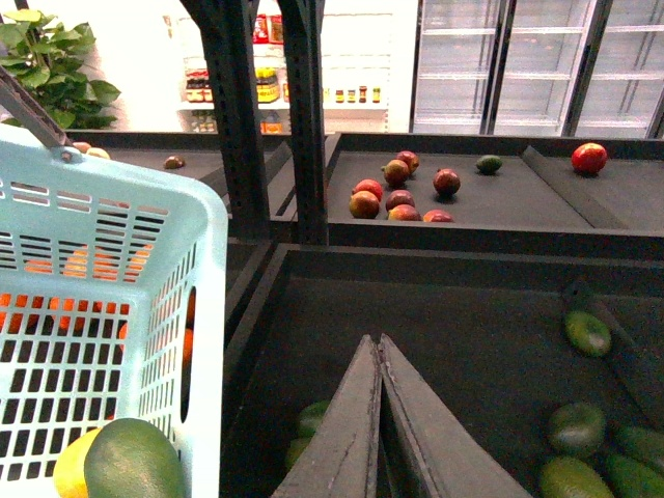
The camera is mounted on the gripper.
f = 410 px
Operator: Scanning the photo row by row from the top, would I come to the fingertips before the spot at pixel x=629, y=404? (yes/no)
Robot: Yes.
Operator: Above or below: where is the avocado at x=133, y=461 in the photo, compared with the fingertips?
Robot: The avocado at x=133, y=461 appears below the fingertips in the photo.
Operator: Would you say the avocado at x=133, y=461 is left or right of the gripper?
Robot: Left!
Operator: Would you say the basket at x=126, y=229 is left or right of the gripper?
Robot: Left!
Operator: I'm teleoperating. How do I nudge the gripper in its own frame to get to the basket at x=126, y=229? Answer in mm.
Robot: The hand-frame displacement from the fingertips to the basket at x=126, y=229 is 191 millimeters to the left, 94 millimeters down and 249 millimeters forward.
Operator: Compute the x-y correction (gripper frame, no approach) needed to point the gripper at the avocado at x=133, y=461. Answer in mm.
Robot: Go 139 millimeters to the left and 184 millimeters down.
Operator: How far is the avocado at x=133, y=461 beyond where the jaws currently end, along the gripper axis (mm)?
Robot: Estimated 89 millimeters.
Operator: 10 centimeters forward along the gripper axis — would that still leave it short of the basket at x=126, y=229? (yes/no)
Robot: Yes
